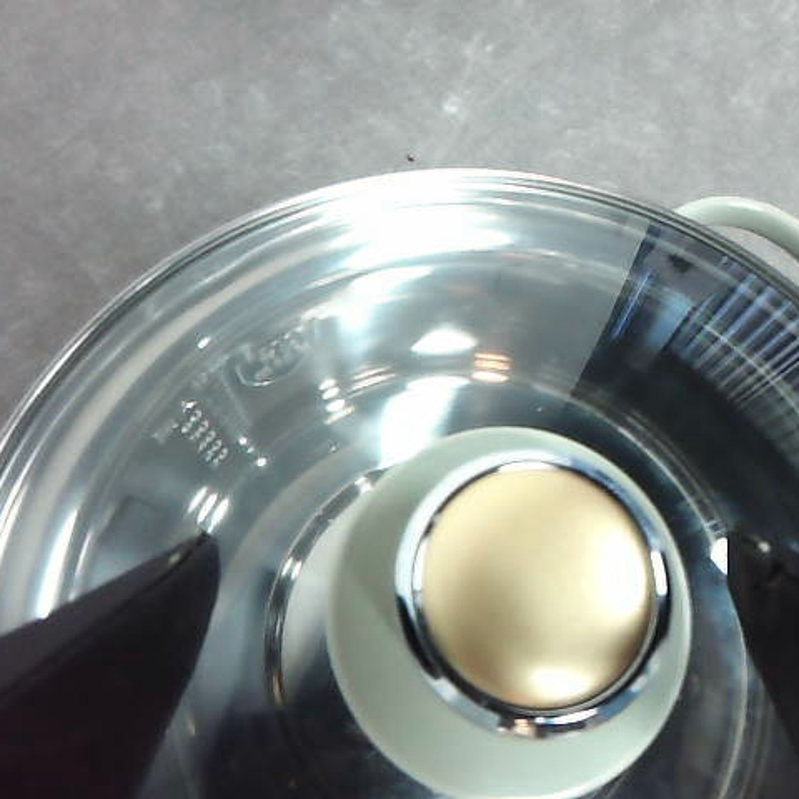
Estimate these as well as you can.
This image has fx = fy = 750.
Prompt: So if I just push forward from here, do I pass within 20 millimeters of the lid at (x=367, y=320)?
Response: no

